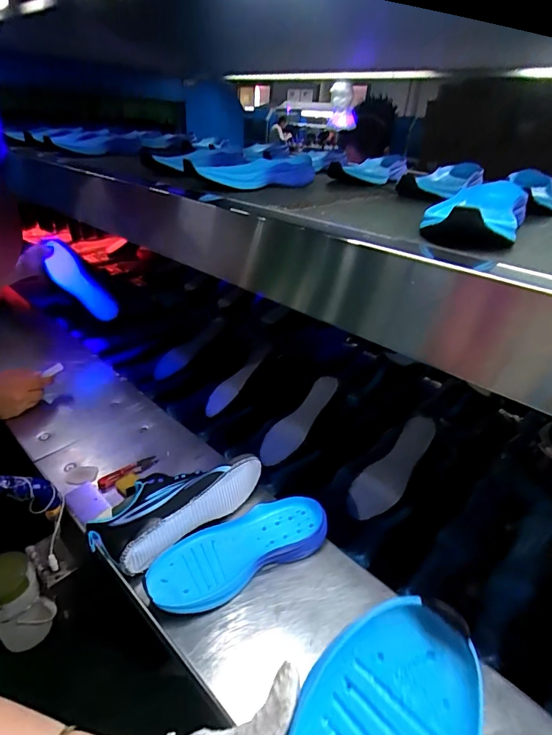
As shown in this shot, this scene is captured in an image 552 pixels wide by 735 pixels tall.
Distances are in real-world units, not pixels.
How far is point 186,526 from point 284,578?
0.150 meters

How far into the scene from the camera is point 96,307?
1059 mm

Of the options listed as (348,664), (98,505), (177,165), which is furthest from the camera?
(177,165)

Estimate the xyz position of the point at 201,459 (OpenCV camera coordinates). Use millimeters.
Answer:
(-133, 163, 735)

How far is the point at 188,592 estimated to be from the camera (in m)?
0.507

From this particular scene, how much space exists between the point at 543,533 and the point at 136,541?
25.86 inches

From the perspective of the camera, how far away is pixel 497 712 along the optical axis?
1.436ft

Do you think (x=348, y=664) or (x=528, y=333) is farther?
(x=528, y=333)

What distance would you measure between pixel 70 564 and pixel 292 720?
0.491 metres

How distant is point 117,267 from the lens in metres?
1.720

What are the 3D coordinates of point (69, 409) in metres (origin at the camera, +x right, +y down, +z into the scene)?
(-0.416, 0.084, 0.830)

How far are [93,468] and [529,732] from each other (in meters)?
0.658

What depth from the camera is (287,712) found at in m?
0.243

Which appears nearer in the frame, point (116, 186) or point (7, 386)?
point (116, 186)

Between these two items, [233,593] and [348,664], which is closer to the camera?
[348,664]

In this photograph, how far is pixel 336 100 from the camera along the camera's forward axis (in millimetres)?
1477

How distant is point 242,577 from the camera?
20.82 inches

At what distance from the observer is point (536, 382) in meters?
0.731

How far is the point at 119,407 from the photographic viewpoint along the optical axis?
0.841 meters

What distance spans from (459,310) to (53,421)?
782mm

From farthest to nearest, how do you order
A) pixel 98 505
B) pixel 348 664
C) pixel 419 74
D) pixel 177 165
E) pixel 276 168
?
pixel 419 74
pixel 177 165
pixel 276 168
pixel 98 505
pixel 348 664

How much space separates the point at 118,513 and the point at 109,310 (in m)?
0.642

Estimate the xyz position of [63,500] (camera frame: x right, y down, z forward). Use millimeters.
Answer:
(-322, 202, 628)
